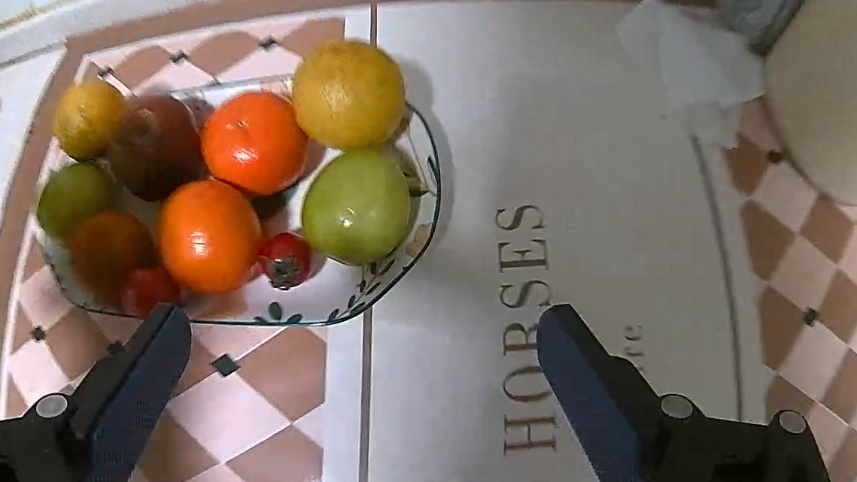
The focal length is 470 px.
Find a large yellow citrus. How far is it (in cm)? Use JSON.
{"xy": [350, 95], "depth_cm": 22.4}
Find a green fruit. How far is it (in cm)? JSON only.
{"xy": [358, 201], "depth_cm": 21.8}
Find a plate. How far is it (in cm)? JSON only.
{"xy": [337, 292], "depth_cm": 24.1}
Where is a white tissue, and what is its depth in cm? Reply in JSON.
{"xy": [705, 65], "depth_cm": 26.6}
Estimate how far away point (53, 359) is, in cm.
26.2
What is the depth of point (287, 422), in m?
0.228
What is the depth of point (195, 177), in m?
0.278
